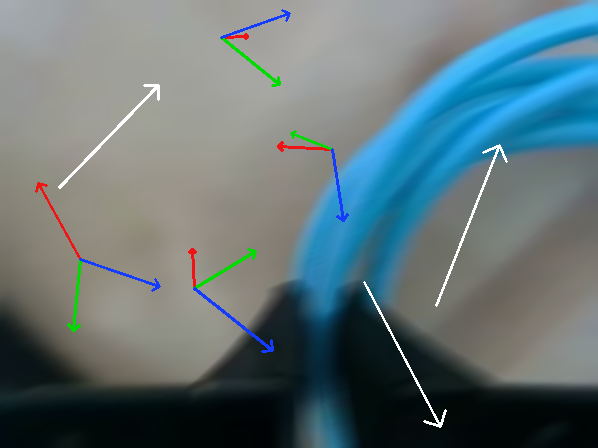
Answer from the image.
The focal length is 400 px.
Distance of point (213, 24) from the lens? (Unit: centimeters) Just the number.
12.4
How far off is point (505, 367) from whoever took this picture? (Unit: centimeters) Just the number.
13.4
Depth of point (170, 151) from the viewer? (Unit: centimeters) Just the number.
13.2
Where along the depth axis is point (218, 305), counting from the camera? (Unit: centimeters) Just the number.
14.0
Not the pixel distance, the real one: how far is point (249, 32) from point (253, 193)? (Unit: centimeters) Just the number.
5.0
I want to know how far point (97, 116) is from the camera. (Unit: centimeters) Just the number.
13.3
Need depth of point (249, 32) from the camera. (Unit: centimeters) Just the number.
12.4
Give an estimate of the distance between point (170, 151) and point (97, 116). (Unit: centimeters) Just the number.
2.8
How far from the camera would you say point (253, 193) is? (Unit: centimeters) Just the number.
13.2
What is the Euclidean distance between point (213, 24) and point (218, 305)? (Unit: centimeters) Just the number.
9.2
